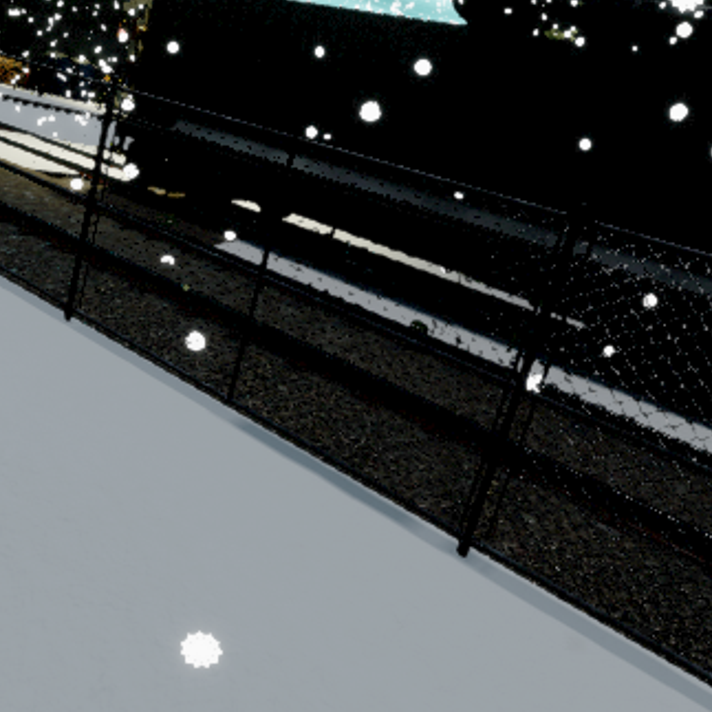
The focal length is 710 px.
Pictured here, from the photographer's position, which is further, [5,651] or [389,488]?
[389,488]

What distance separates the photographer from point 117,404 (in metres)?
5.10

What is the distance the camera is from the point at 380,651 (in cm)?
350

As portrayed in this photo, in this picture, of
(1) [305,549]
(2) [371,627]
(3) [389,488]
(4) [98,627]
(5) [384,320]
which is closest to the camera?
(4) [98,627]

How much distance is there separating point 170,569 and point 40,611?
2.05ft

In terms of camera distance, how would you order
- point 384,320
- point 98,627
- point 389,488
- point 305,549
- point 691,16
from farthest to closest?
point 691,16, point 384,320, point 389,488, point 305,549, point 98,627

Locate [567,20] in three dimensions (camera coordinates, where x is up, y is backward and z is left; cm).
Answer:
(1266, -2580, -790)

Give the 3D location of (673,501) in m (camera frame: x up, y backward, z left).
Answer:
(-1.15, -6.11, -2.59)

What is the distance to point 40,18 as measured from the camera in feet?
149

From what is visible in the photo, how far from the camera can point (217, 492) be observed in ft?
14.4

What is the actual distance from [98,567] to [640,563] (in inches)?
134

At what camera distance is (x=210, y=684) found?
2995 millimetres

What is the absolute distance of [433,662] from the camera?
11.6 feet

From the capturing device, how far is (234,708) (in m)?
2.92

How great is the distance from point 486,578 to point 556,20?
87.5 ft

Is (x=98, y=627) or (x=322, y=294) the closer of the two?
(x=98, y=627)

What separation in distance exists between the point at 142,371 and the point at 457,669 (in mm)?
3477

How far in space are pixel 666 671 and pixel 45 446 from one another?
3716 mm

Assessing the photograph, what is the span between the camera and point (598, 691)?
146 inches

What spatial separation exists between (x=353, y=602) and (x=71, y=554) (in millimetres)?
1428

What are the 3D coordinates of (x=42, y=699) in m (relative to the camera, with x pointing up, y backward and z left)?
(-1.31, -2.82, 1.22)

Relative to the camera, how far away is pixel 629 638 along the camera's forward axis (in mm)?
4221

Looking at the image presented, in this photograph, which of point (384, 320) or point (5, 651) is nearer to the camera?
point (5, 651)
